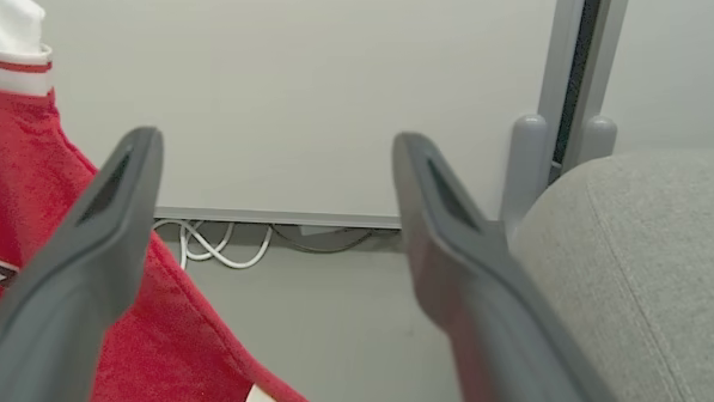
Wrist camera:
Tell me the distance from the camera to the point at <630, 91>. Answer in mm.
Approx. 736 millimetres.
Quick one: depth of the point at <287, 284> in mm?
Approx. 846 millimetres.
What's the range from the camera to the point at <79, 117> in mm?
Approx. 754 millimetres.
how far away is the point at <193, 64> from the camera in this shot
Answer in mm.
Approx. 710 millimetres.
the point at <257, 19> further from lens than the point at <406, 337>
No.
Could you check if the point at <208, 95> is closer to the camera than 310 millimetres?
No.
